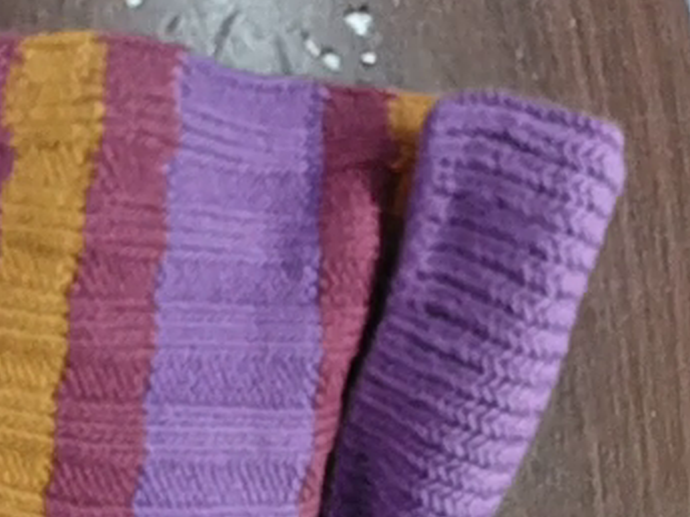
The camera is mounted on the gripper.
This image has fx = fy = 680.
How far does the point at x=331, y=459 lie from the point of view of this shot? 3.5 inches.
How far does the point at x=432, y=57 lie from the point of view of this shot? 4.2 inches.
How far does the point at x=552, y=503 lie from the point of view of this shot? 4.8 inches.
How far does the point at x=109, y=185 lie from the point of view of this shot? 2.8 inches.
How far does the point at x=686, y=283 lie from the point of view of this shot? 5.8 inches.
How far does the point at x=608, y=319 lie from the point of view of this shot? 5.1 inches.
